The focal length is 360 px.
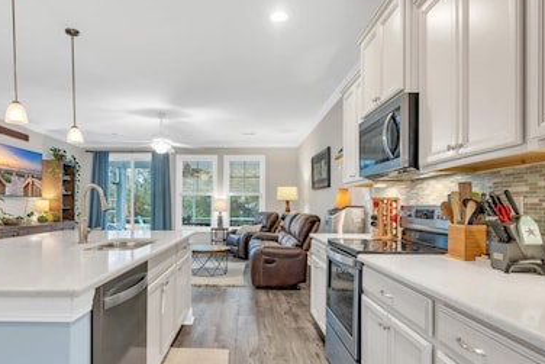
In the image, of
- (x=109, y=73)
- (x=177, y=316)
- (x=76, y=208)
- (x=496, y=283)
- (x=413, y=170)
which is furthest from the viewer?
(x=76, y=208)

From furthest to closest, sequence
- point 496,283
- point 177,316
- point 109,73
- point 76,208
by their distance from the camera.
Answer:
point 76,208 > point 109,73 > point 177,316 > point 496,283

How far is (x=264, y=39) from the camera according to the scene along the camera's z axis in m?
3.33

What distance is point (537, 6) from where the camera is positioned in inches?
51.3

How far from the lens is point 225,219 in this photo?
8.53 meters

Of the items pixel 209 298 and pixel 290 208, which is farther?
pixel 290 208

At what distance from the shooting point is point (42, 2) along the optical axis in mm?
2609

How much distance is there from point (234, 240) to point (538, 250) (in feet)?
20.7

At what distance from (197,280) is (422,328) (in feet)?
14.7

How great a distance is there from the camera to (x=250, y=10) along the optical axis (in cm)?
283

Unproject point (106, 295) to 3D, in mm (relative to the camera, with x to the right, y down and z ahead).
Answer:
(-689, 468, 1386)

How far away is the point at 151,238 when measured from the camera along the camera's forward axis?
2775mm

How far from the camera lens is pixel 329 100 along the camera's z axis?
5255 mm

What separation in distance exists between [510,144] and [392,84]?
1.03 m

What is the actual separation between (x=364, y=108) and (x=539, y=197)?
4.62 ft

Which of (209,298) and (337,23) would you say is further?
(209,298)

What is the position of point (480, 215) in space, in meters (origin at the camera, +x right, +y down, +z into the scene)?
(1.04, 0.18, 1.92)

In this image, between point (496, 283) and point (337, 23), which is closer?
point (496, 283)

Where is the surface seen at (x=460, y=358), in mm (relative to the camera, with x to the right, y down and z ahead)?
(582, 562, 1164)

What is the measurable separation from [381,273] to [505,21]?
3.70 feet

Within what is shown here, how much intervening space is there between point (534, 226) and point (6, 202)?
6943 mm

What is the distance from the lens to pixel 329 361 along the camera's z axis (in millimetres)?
2623

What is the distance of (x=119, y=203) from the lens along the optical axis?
8.60 meters
